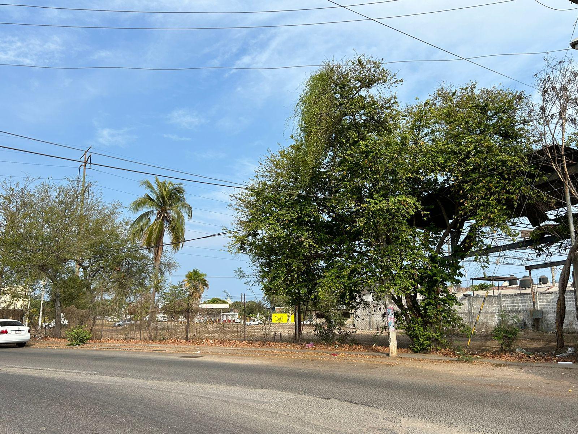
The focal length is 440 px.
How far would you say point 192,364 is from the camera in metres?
12.9

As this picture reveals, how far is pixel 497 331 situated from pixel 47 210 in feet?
78.9

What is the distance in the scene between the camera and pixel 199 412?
6770 millimetres

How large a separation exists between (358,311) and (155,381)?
2464cm

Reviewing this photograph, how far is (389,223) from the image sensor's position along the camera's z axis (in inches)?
594

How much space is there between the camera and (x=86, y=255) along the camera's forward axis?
28188mm

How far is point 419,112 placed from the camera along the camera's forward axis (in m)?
15.8

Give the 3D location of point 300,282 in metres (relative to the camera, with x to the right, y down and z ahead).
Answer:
(0.46, 2.72, 18.25)

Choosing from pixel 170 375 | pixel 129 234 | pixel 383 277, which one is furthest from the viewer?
pixel 129 234

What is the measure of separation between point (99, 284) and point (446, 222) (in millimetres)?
23198

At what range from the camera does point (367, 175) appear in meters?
15.2

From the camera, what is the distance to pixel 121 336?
2575cm

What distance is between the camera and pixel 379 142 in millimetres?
15219

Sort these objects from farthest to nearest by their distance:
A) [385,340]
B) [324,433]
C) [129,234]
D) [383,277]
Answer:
[129,234]
[385,340]
[383,277]
[324,433]

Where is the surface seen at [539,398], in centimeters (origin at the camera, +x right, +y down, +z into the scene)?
(448, 324, 782)

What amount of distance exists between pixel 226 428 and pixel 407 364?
8.66 metres

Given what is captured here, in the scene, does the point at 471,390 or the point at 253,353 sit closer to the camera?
the point at 471,390

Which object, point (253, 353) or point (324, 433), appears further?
point (253, 353)

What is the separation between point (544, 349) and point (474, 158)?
23.5 ft

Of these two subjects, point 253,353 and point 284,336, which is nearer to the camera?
point 253,353

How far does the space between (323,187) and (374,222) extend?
12.3 feet

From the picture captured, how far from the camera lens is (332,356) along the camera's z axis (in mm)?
15977

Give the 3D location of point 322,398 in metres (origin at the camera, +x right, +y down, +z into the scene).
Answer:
(0.60, 3.25, 7.81)
